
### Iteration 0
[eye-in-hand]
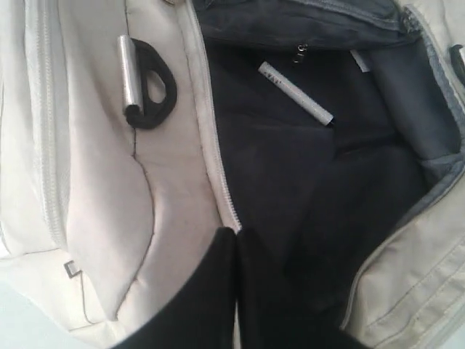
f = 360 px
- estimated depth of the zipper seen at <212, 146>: 7.4 inches
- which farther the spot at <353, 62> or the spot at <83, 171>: The spot at <353, 62>
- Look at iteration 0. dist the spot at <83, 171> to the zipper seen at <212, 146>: 2.7 inches

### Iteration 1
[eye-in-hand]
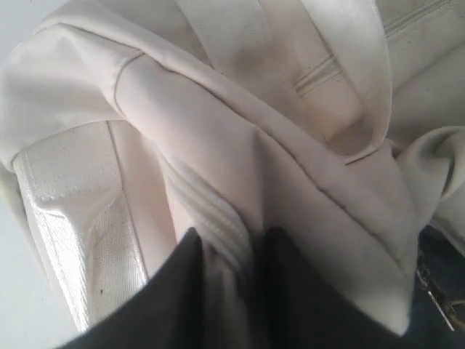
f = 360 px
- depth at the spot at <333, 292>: 3.1 inches
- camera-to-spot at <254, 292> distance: 4.3 inches
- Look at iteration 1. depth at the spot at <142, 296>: 3.0 inches

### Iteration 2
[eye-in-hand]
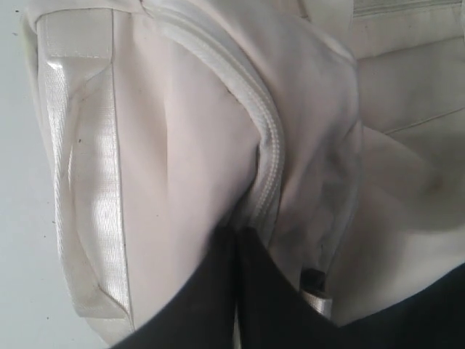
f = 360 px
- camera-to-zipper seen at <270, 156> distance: 4.9 inches

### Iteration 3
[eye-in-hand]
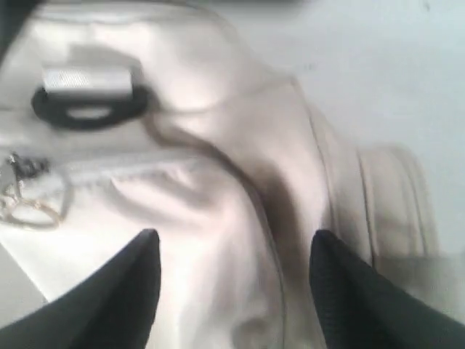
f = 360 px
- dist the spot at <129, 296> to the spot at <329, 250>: 2.1 inches
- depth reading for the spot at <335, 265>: 3.7 inches
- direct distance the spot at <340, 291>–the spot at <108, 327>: 2.2 inches
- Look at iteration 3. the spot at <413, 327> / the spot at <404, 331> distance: 0.1 inches
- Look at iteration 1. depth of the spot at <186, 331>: 3.3 inches
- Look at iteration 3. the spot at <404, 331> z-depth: 2.5 inches
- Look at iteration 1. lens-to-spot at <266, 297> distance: 4.4 inches
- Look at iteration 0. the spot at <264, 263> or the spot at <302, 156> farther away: The spot at <302, 156>
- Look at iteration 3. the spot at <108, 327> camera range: 2.9 inches
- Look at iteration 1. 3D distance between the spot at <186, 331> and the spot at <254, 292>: 1.2 inches
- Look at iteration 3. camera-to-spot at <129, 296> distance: 3.5 inches
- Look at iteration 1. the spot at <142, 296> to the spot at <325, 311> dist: 1.5 inches
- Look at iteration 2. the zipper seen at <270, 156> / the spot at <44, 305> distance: 7.4 inches
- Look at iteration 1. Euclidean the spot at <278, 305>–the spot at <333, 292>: 0.9 inches
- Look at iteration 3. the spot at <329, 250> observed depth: 3.9 inches
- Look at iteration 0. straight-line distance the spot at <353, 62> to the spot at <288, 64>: 3.7 inches
